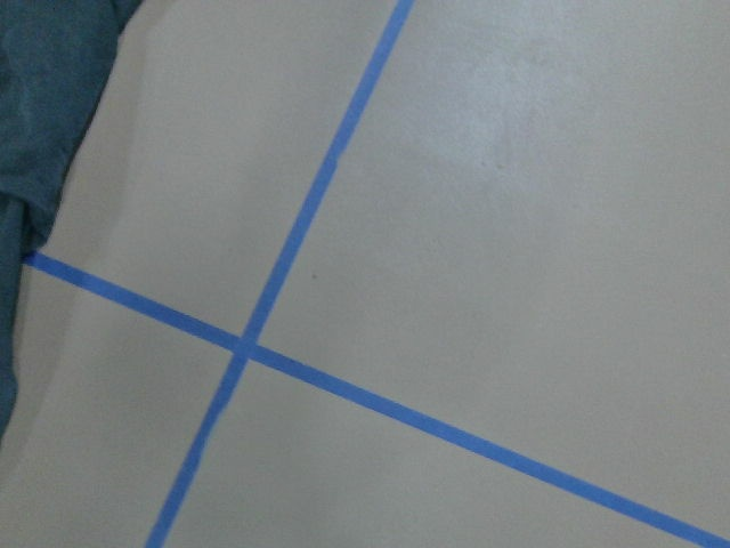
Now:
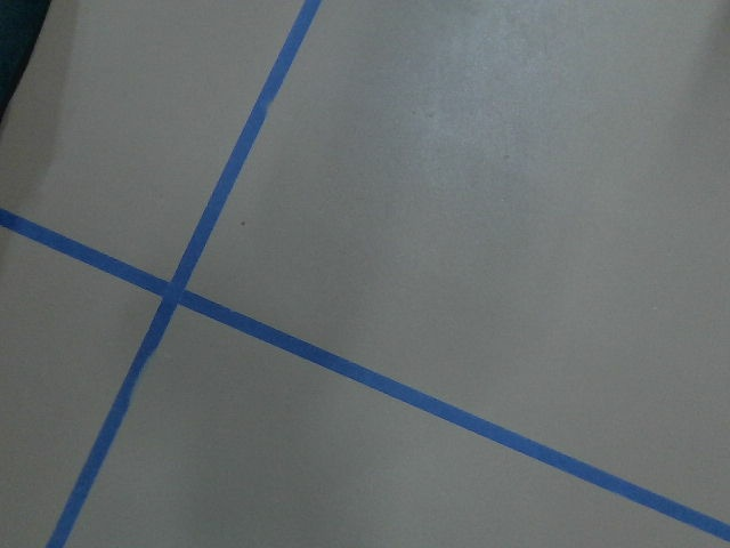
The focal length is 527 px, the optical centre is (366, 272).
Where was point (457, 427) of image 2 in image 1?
[529, 481]
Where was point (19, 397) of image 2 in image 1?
[89, 455]
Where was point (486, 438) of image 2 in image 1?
[558, 493]
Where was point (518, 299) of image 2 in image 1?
[588, 352]
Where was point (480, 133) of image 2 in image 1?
[549, 184]
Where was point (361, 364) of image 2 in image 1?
[432, 419]
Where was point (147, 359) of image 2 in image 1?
[218, 415]
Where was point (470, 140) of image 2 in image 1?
[539, 192]
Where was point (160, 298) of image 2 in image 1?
[231, 353]
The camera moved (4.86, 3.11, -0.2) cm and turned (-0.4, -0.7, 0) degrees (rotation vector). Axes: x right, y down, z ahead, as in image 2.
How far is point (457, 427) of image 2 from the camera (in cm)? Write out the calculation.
Same point in image 1: (529, 481)
Lens distortion: small
Corrected for the turn = (529, 481) rotated by (0.4, 0.7, 0) degrees = (536, 478)
Disparity in x = 536 − 457 = 79 px
Pixels from centre = 536 − 366 = 170 px
Depth = (focal length × move right − pixels from centre × move ahead) / disparity = (527 × 4.86 − 170 × (-0.2)) / 79 = (2561.22 − (-34)) / 79 = 2595.22 / 79 = 32.9 cm
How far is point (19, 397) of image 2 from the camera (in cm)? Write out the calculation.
Same point in image 1: (89, 455)
Lens distortion: small
Corrected for the turn = (89, 455) rotated by (0.4, 0.7, 0) degrees = (98, 450)
Disparity in x = 98 − 19 = 79 px
Pixels from centre = 98 − 366 = -268 px
Depth = (focal length × move right − pixels from centre × move ahead) / disparity = (527 × 4.86 − (-268) × (-0.2)) / 79 = (2561.22 − 53.6) / 79 = 2507.62 / 79 = 31.7 cm
